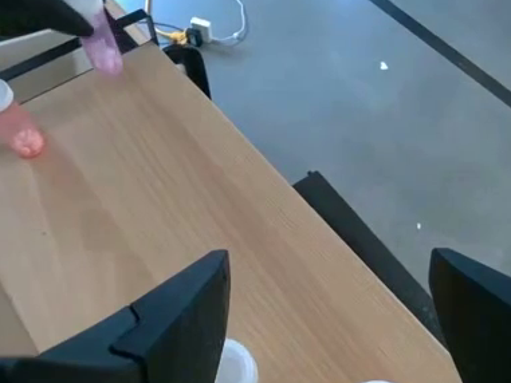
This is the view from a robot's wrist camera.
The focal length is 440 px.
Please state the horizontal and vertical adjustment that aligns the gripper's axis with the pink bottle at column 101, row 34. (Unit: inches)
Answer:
Go 6.2 inches to the left and 2.1 inches up.
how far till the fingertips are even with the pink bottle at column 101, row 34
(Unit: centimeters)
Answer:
Roughly 24.8 centimeters.
